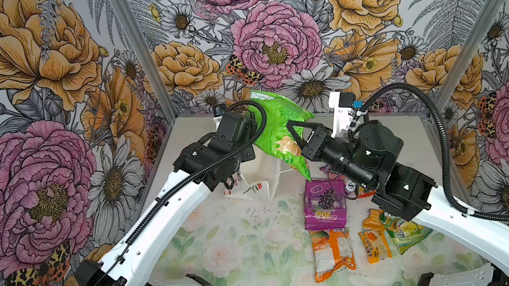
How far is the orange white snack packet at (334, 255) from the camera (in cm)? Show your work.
Real size ≈ 12.6 cm
Endpoints: (313, 257), (354, 253)
Size in pixels = √((354 - 313)² + (257 - 253)²) = 41 px
Focal length ≈ 270 px
Depth = focal length × real size / size in pixels = 270 × 12.6 / 41 = 83.0 cm
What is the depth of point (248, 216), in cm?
92.5
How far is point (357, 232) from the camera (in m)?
0.897
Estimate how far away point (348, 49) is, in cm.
102.5
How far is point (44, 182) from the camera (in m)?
0.616
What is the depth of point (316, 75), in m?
1.109
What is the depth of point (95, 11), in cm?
77.5
